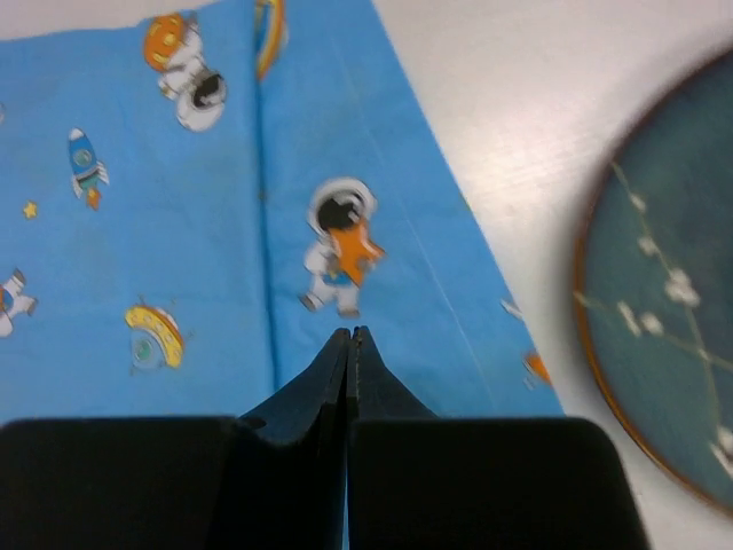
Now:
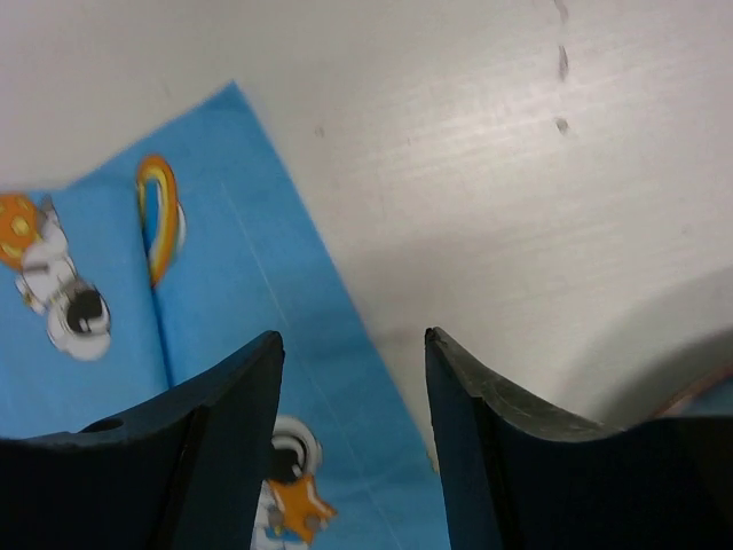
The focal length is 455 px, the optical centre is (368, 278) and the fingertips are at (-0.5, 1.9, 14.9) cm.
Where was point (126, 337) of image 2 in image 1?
[235, 105]
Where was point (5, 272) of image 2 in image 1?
[152, 73]
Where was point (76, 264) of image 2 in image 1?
[205, 59]
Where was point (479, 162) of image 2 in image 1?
out of view
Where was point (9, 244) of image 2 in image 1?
[158, 53]
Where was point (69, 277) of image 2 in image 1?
[198, 70]
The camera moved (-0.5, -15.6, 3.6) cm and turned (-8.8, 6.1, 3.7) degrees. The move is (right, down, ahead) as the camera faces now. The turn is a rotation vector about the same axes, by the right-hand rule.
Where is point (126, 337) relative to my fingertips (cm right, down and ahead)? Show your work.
Same point in image 1: (235, 105)
Lens distortion: small
Without the rotation = (235, 105) rotated by (8.8, -6.1, -3.7) degrees = (153, 22)
Disparity in y = 22 - 337 = -315 px
Pixels from centre = 22 - 278 = -256 px
Depth = (focal length * move down - pixels from centre * move ahead) / disparity = (455 * (-15.6) - (-256) * 3.6) / (-315) = (-7098 - (-921.6)) / (-315) = -6176.4 / (-315) = 19.6 cm
Right of the camera ≈ -10.6 cm
Down from the camera ≈ 2.6 cm
From the fingertips = (right, down, depth) - fingertips = (-10.6, 2.6, 19.6) - (-0.5, 1.9, 14.9) = (-10.1, 0.7, 4.7) cm
Between the fingers? no
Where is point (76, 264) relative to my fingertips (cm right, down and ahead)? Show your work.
Same point in image 1: (205, 59)
Lens distortion: small
Without the rotation = (205, 59) rotated by (8.8, -6.1, -3.7) degrees = (110, -34)
Disparity in y = -34 - 264 = -298 px
Pixels from centre = -34 - 278 = -312 px
Depth = (focal length * move down - pixels from centre * move ahead) / disparity = (455 * (-15.6) - (-312) * 3.6) / (-298) = (-7098 - (-1123.2)) / (-298) = -5974.8 / (-298) = 20.0 cm
Right of the camera ≈ -13.0 cm
Down from the camera ≈ -0.6 cm
From the fingertips = (right, down, depth) - fingertips = (-13.0, -0.6, 20.0) - (-0.5, 1.9, 14.9) = (-12.5, -2.5, 5.1) cm
Between the fingers? no
